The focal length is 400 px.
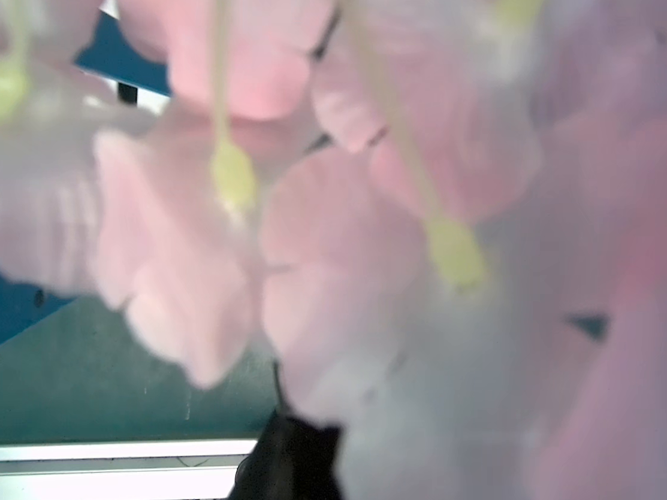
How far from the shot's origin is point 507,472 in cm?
5.5

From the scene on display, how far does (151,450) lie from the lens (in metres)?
0.286

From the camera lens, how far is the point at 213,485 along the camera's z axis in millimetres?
292

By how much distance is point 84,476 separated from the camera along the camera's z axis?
0.286 metres

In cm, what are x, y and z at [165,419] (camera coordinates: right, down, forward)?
(-11.1, 10.3, 28.5)

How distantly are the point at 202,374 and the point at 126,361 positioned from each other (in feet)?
0.770

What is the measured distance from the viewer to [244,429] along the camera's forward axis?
0.287m

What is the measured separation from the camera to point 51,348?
0.900 feet

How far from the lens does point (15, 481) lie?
286 millimetres

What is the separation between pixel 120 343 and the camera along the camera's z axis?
10.80 inches

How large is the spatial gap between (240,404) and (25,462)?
14.2 cm

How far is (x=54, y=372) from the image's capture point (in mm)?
277

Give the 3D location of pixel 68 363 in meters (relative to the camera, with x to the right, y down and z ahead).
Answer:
(-0.172, 0.067, 0.276)

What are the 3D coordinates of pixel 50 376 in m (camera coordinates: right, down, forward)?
(-0.183, 0.075, 0.278)
